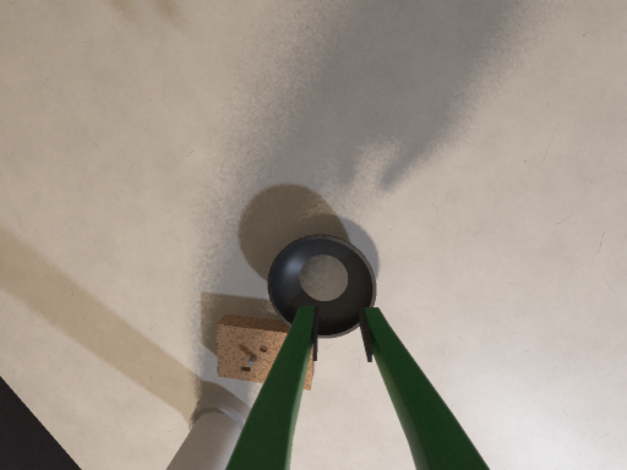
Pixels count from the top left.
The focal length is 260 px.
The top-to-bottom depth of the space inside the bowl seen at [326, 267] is 3 cm.
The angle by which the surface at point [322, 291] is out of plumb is 90 deg.
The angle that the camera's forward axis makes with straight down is 14 deg.
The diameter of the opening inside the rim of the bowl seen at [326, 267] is 11 cm.
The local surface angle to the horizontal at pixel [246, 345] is 0 deg.
